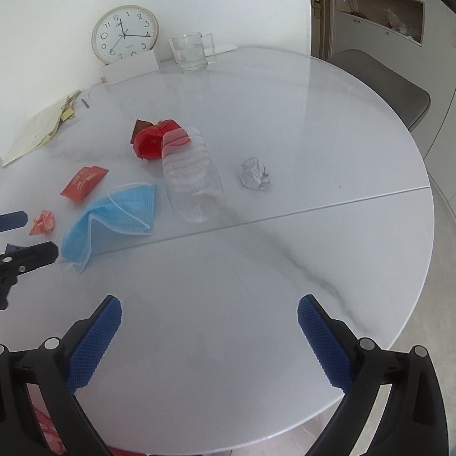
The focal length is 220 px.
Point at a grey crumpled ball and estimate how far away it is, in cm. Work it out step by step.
Pixel: (254, 174)
Endpoints: (247, 159), (259, 190)
Size in pixels = √((259 - 247)² + (190 - 159)²) = 33 px
Real size ≈ 4.2 cm
Depth = focal length × real size / size in pixels = 220 × 4.2 / 33 = 28.0 cm
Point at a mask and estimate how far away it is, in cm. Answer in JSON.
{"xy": [116, 219], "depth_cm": 24.4}
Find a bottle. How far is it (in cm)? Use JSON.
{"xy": [192, 179], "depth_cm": 22.0}
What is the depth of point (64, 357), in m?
0.06
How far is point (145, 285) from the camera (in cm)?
23.3
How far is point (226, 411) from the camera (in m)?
0.16
